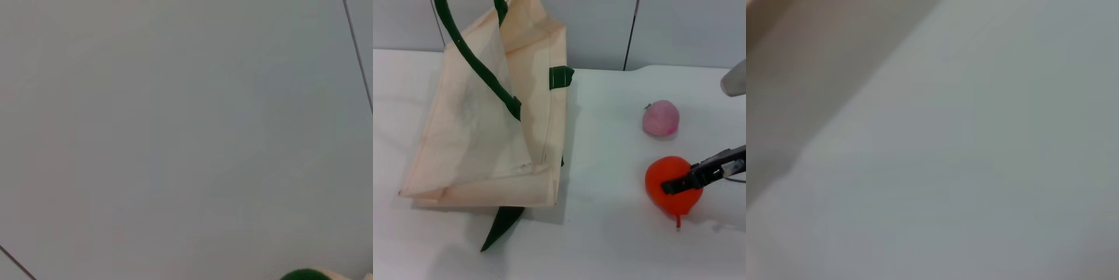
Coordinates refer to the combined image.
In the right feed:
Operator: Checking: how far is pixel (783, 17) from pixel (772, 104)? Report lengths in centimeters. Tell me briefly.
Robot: The straight-line distance between pixel (783, 17) and pixel (772, 104) is 4.2 centimeters.
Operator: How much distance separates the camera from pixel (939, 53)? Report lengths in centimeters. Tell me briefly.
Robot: In this image, the depth of pixel (939, 53) is roughly 29.6 centimeters.
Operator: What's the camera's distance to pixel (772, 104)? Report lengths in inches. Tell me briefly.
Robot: Measured from the camera, pixel (772, 104) is 12.0 inches away.
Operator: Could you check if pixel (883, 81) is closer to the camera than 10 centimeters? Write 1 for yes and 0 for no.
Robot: 0
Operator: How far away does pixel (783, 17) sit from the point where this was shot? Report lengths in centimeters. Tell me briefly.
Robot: Seen from the camera, pixel (783, 17) lies at a depth of 32.3 centimeters.
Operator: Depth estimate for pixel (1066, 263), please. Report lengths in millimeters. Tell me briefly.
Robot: The distance from the camera to pixel (1066, 263) is 248 millimeters.
